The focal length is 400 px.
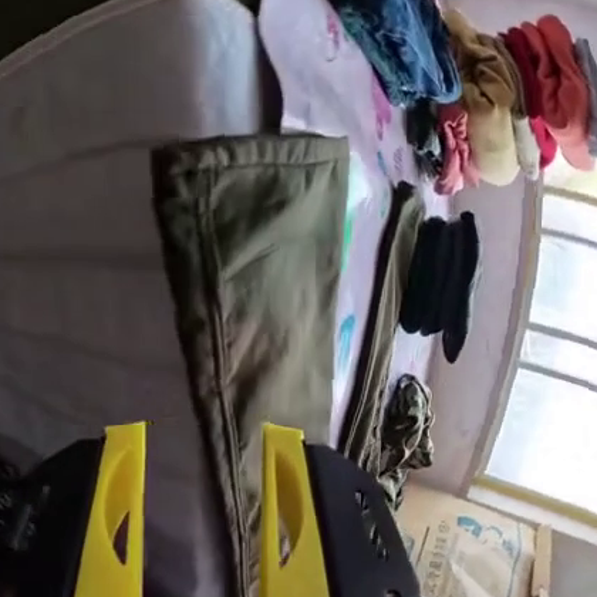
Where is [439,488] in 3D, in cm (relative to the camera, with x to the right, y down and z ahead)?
(107.1, 124.3, 260.4)

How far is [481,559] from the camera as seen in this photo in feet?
5.934

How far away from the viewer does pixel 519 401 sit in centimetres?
266.6

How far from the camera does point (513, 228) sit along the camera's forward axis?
2.382 meters

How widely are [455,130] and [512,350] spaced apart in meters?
1.919

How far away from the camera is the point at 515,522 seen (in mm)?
2279

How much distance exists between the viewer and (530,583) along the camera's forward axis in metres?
1.742

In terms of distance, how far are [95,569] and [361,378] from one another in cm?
72.0

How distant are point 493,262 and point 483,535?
1.602 meters

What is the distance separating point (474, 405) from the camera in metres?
2.544

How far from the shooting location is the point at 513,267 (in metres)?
2.406

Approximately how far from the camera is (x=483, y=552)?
1.869 metres

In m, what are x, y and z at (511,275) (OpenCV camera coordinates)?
(1.311, -0.221, 2.419)

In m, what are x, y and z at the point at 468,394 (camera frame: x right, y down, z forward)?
(1.143, 0.551, 2.559)

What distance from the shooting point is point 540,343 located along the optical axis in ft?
8.510
